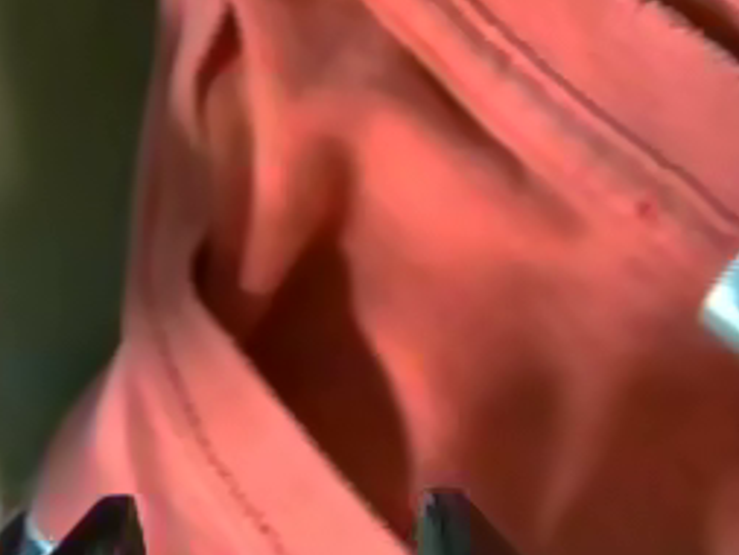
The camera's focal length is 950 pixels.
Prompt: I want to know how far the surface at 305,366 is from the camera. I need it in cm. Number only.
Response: 17

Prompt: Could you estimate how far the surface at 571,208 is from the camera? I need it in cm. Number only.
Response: 15

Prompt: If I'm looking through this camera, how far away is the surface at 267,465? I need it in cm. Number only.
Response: 16

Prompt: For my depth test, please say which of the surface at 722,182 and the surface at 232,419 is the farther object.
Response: surface at 232,419

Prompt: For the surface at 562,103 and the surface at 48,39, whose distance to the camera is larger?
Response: surface at 48,39

